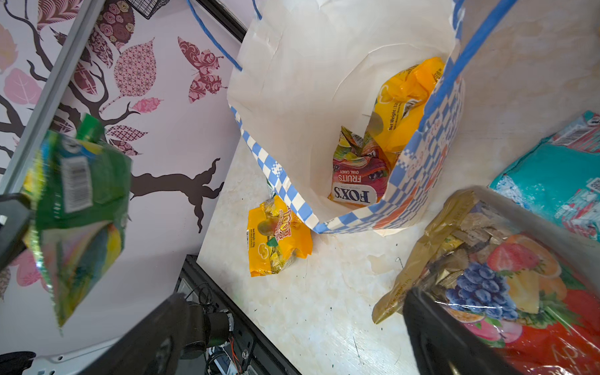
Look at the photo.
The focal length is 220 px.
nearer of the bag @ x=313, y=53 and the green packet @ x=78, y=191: the green packet
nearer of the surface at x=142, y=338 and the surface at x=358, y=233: the surface at x=142, y=338
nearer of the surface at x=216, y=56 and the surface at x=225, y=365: the surface at x=225, y=365
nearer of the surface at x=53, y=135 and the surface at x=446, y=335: the surface at x=446, y=335
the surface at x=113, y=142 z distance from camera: 0.56 m
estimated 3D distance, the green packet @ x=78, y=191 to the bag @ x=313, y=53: 0.35 m
